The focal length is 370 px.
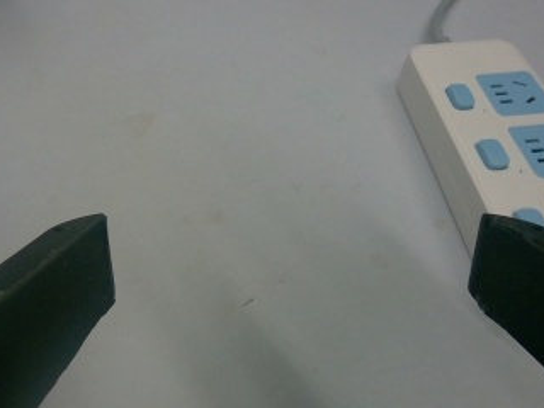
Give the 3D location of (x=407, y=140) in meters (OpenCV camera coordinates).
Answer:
(0.085, -0.040, 0.236)

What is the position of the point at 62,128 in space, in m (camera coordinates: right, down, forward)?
(-0.137, -0.049, 0.234)

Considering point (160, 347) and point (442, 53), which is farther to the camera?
point (442, 53)

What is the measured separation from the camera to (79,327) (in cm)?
7.5

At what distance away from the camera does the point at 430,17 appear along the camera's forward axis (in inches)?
12.00

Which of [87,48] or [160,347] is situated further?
[87,48]

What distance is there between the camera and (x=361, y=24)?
11.73 inches

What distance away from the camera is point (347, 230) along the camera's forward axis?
202 millimetres

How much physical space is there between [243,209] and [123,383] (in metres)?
0.102

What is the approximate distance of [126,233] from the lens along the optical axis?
0.196m

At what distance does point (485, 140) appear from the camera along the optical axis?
0.642 ft

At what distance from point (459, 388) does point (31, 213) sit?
23.2 centimetres

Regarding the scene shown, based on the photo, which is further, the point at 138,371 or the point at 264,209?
the point at 264,209

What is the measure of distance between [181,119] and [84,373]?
0.507 ft

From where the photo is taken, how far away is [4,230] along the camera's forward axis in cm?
19.5

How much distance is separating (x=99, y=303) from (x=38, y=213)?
0.495ft

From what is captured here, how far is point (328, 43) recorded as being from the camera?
28.5 centimetres

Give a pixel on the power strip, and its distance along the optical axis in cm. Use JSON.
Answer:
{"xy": [510, 136], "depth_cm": 20.0}
